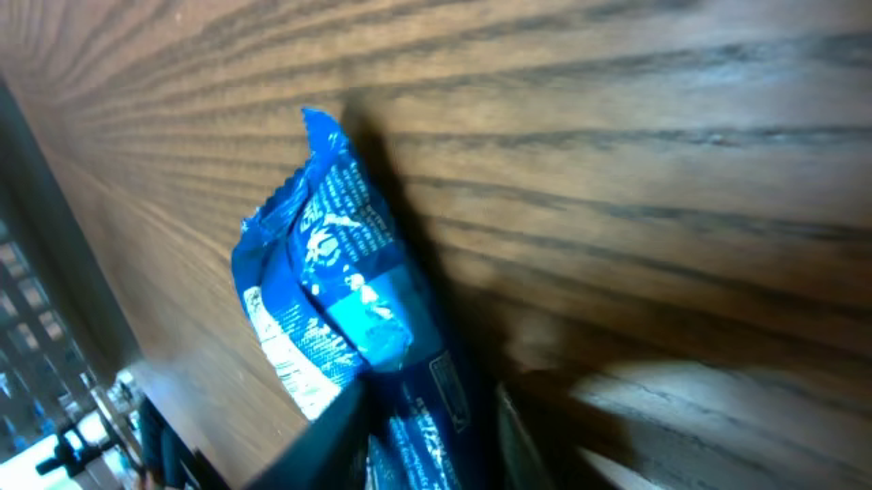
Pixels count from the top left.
What is the distance between the camera and the blue packet? In meters, please.
~0.08 m

Should the hand be moved left or right to match up with the blue packet?
left

In the tool frame, what's the up-or-down component of the offset to the blue packet from the tool axis? In meters, please.
up: 0.02 m

